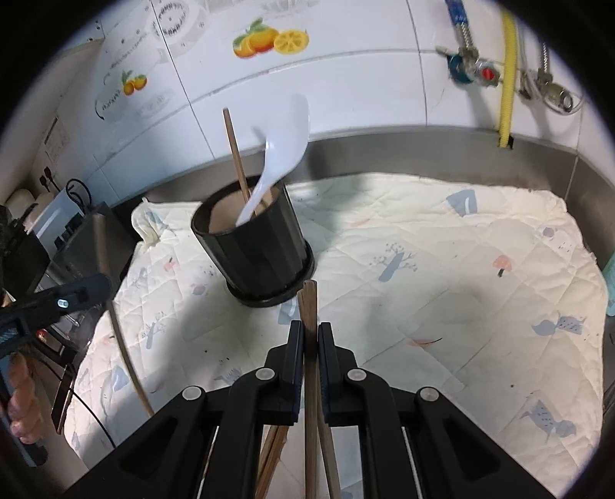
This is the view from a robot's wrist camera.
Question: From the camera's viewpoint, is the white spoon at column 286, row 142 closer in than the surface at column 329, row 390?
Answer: nope

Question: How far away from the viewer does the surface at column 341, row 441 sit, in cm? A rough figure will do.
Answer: approximately 15 cm

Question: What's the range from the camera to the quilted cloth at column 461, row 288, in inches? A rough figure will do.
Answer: approximately 8 in

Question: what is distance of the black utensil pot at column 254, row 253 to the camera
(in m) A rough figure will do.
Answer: approximately 0.21 m

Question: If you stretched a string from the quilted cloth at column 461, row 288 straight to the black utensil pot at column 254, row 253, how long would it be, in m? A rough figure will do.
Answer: approximately 0.21 m

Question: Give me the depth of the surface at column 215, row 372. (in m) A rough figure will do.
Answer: approximately 0.22 m

